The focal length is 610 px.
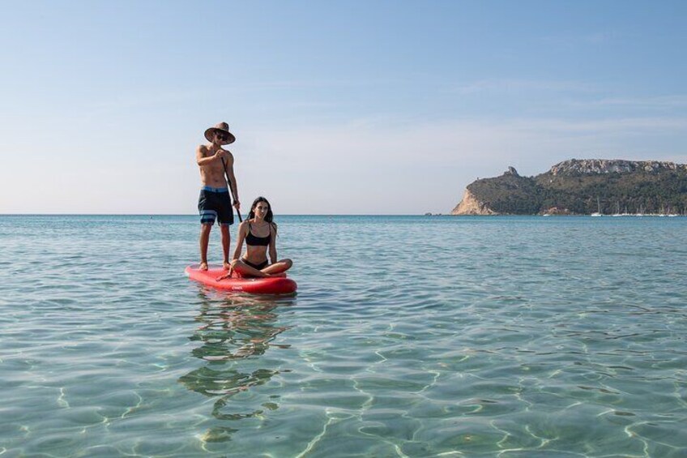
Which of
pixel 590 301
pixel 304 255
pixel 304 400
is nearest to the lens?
pixel 304 400

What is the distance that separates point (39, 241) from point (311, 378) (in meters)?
30.6

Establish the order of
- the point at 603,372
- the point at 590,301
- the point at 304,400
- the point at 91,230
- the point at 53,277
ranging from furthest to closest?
1. the point at 91,230
2. the point at 53,277
3. the point at 590,301
4. the point at 603,372
5. the point at 304,400

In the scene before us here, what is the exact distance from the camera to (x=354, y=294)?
10.7 meters

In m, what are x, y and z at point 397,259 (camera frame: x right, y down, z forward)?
(1.69, 0.97, 19.20)

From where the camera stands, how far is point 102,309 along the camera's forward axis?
8.80m

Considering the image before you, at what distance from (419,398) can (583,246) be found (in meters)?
24.8

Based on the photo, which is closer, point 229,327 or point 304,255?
point 229,327

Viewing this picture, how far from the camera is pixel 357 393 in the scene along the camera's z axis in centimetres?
484

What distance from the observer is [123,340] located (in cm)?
670

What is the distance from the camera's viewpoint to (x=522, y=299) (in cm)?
1004

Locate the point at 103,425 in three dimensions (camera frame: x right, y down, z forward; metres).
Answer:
(-1.60, 1.31, 4.08)

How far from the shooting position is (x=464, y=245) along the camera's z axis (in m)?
29.4

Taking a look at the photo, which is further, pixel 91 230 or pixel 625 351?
pixel 91 230

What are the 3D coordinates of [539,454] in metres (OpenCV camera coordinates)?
(1.20, 1.37, 3.73)

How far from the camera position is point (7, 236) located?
37531 mm

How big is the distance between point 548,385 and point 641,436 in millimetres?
1099

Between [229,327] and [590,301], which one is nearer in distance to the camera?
[229,327]

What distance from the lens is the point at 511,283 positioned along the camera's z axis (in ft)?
40.7

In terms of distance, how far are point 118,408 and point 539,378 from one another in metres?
3.45

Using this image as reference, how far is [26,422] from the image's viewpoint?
13.5 feet

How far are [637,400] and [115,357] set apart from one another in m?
4.63

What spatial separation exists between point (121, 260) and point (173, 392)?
14.5 m
